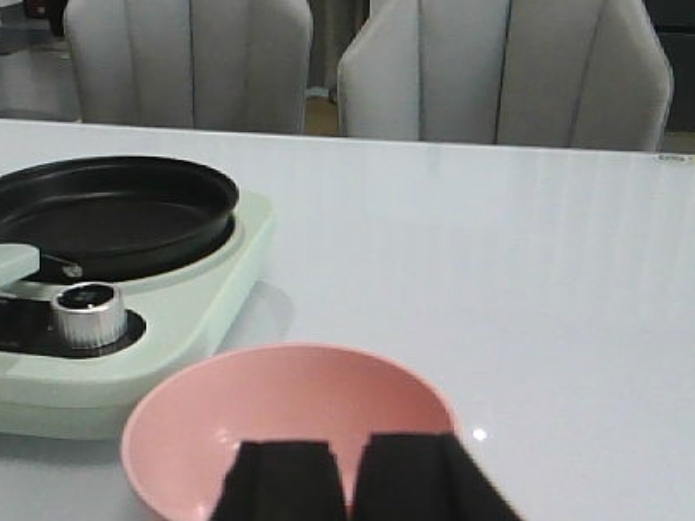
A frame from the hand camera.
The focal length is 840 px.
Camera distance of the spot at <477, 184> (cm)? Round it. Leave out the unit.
78
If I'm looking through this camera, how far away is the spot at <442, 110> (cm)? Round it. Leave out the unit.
132
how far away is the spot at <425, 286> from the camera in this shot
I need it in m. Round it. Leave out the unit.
0.59
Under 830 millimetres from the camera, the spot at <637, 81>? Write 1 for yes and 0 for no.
0
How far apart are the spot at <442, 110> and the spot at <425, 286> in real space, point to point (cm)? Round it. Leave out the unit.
78
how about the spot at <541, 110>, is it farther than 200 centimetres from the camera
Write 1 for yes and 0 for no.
0
